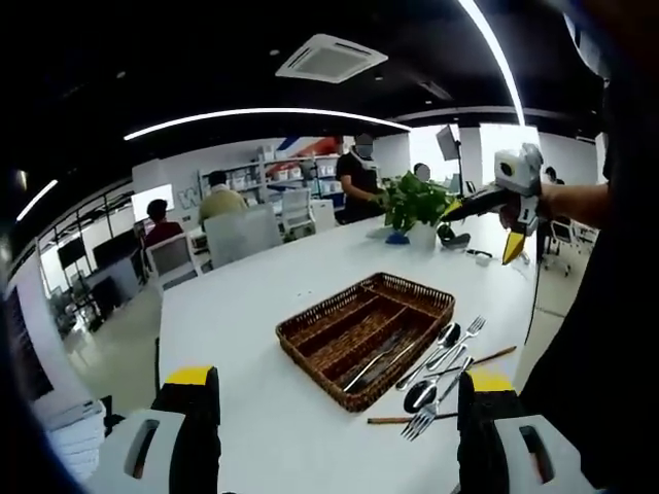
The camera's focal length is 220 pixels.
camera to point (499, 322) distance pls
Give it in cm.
Approx. 41.9 cm
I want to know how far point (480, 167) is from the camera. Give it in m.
Approx. 4.070 m
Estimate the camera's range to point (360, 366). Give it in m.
Approx. 0.382 m
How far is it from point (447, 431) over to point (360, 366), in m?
Approx. 0.205 m
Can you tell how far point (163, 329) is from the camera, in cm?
Approx. 52.5 cm
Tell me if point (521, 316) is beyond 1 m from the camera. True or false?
False
